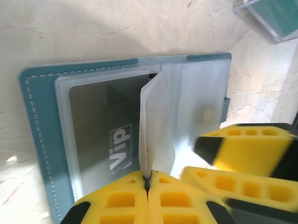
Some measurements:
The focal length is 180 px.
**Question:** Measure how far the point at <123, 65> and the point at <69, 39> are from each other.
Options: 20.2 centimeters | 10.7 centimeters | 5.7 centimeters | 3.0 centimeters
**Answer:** 3.0 centimeters

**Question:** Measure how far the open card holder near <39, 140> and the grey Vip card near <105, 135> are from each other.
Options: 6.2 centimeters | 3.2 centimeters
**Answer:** 3.2 centimeters

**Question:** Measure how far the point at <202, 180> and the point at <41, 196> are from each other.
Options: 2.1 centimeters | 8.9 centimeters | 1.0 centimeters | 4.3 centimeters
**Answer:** 8.9 centimeters

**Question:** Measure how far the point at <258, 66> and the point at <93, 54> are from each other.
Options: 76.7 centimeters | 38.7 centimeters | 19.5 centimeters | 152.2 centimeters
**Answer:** 19.5 centimeters

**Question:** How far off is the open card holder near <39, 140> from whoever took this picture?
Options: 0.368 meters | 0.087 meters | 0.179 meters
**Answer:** 0.087 meters

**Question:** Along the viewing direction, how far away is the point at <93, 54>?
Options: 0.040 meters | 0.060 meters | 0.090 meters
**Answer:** 0.090 meters

